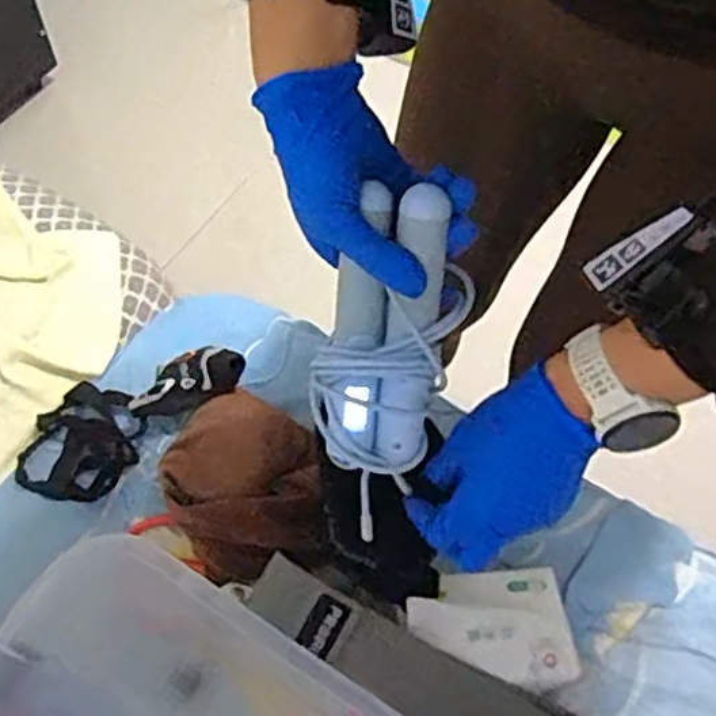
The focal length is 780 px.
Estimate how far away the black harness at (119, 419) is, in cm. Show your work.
Edge pixels: (31, 493), (210, 346)
True size ≈ 25.0 cm
Apparent size = sqrt((210 - 31)^2 + (493 - 346)^2) = 232 px
Distance = focal length * true size / apparent size = 780 * 25.0 / 232 = 84.1 cm
